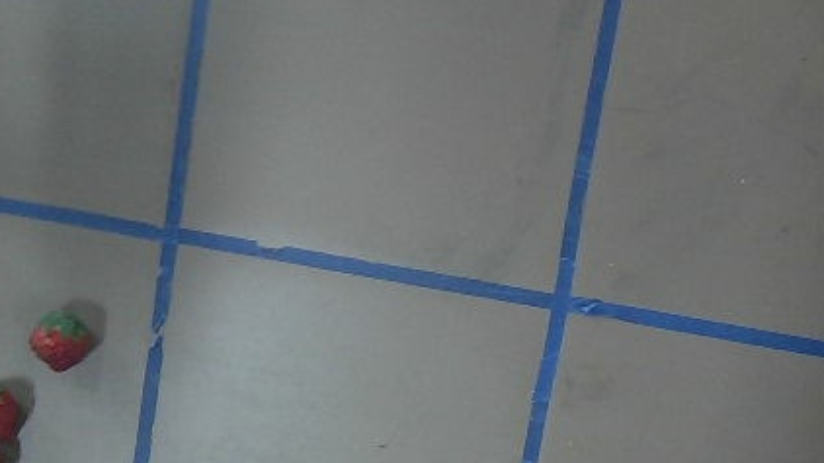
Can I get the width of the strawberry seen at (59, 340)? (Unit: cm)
3.3

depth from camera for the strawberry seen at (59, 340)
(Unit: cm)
54.2

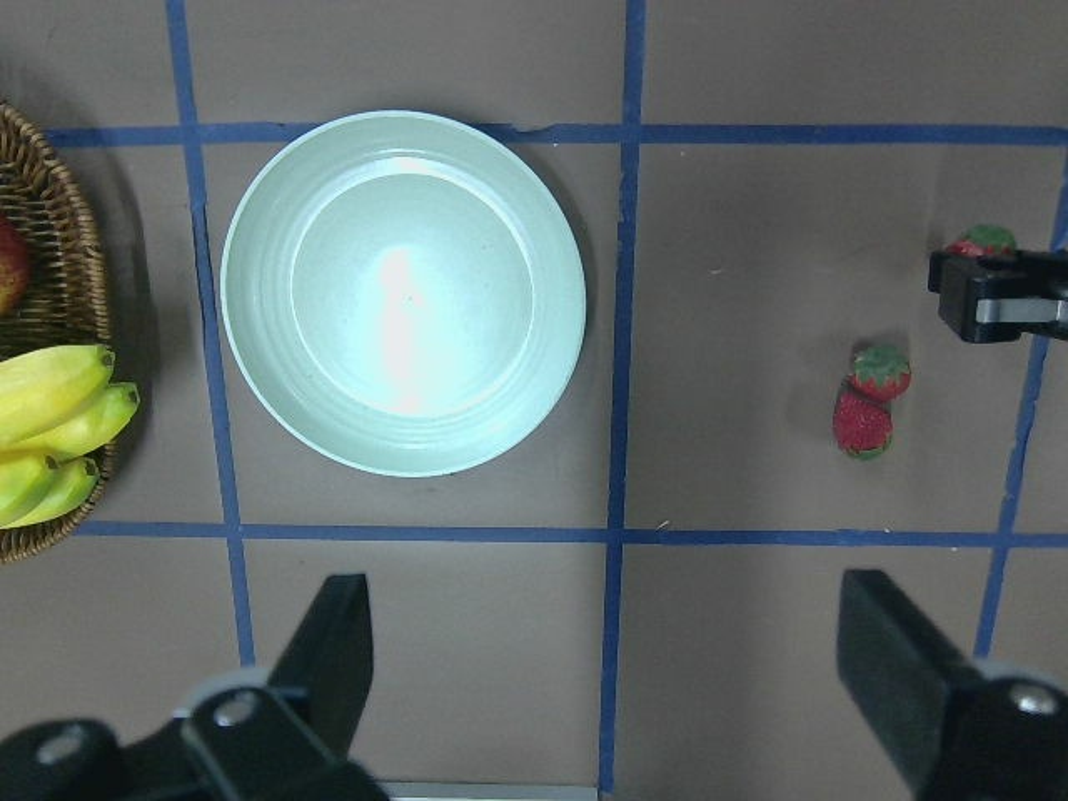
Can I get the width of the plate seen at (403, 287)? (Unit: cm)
19.7

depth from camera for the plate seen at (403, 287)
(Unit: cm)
43.8

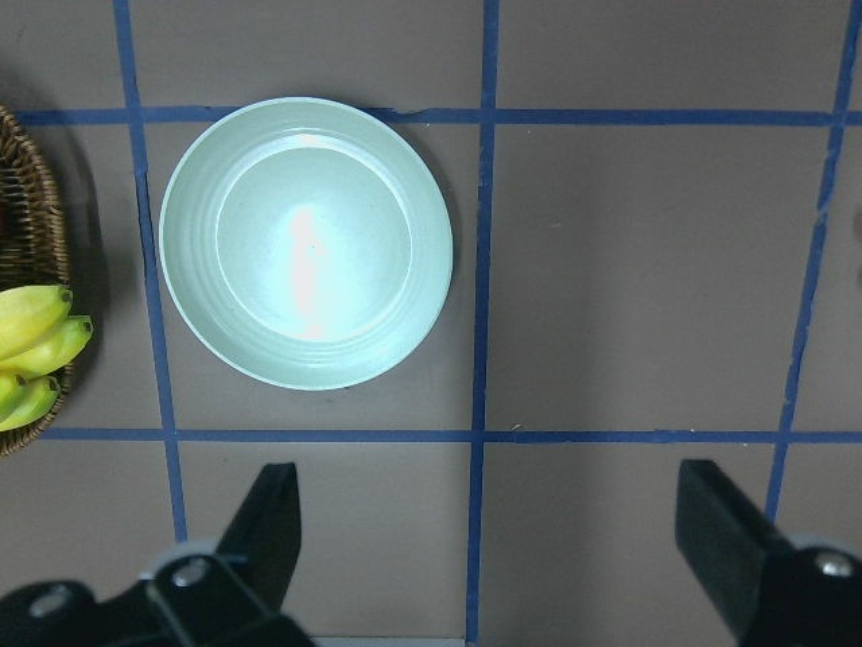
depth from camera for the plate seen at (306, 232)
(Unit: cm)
44.1

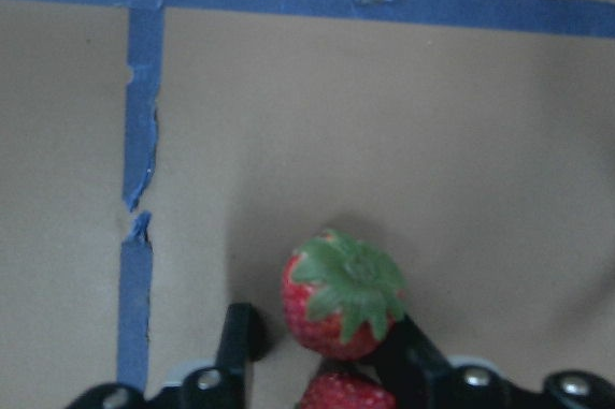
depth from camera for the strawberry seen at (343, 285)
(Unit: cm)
12.0

